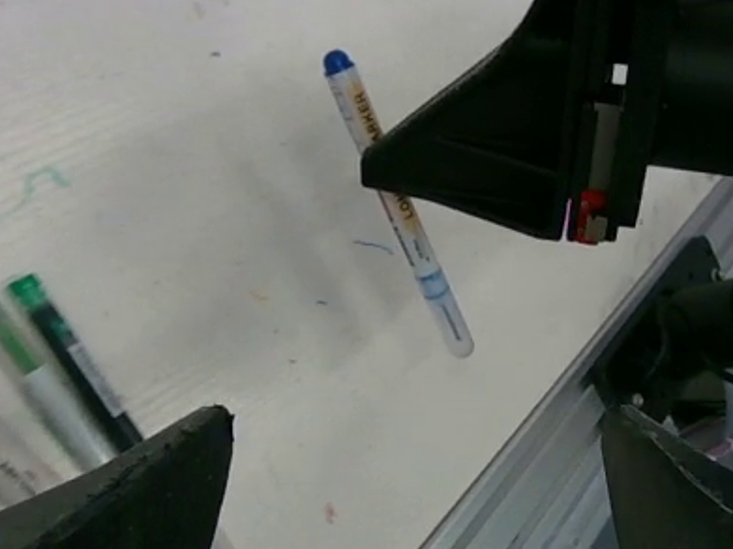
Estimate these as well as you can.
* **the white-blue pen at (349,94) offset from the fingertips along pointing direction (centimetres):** 14.9
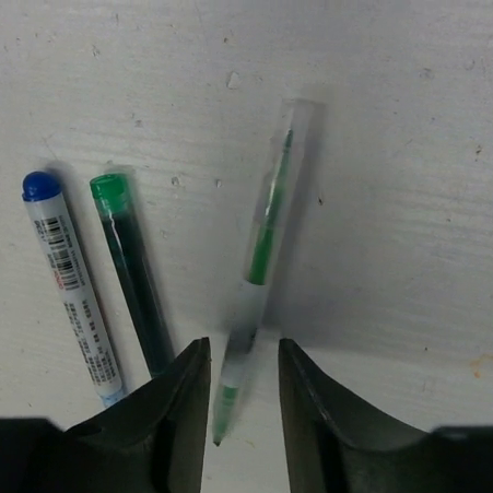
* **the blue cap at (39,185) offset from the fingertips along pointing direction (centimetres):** 2.1
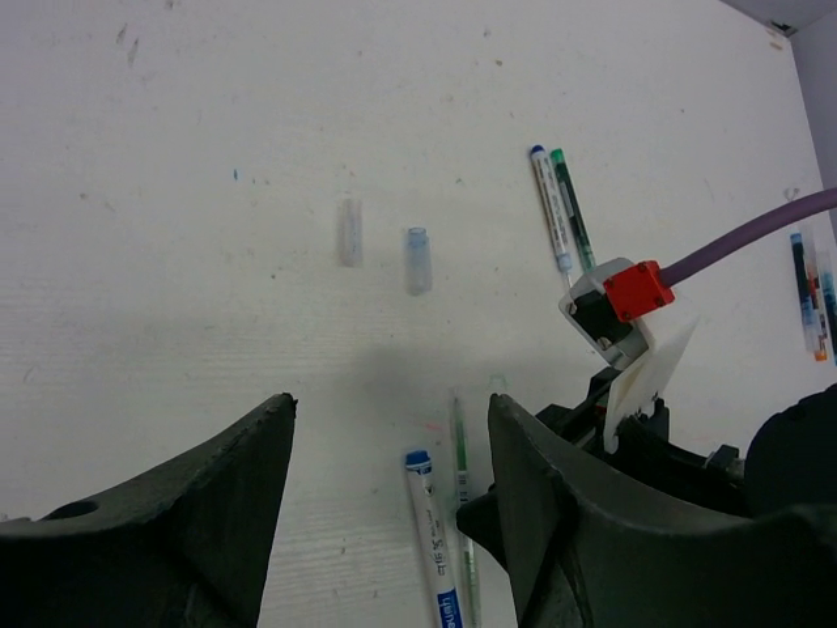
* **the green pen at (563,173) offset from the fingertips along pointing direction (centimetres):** 28.8
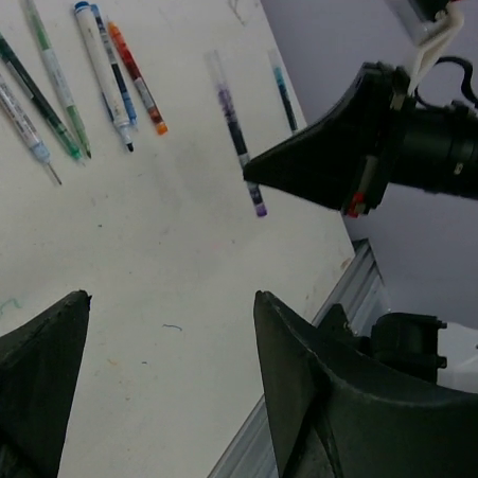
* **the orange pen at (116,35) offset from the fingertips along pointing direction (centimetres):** 31.6
